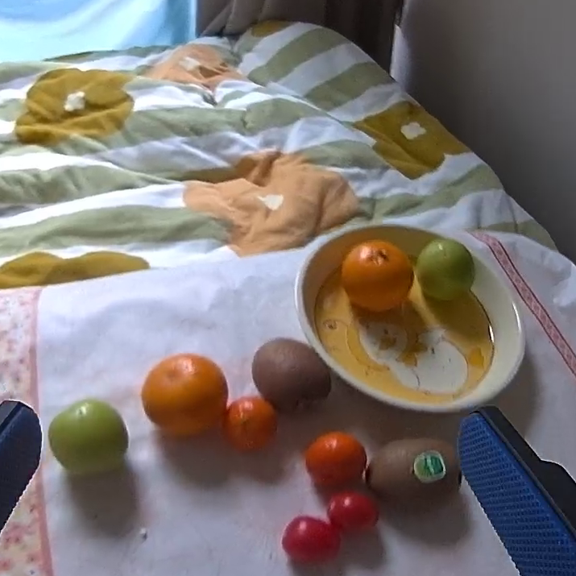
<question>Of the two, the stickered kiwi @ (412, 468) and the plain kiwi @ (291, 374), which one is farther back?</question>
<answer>The plain kiwi</answer>
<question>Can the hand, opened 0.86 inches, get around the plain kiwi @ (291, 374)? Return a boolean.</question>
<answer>False</answer>
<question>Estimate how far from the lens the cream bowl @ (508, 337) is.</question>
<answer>37.7 centimetres</answer>
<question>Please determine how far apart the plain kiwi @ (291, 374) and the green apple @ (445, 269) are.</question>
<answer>16.8 centimetres</answer>
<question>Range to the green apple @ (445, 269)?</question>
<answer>39.8 centimetres</answer>
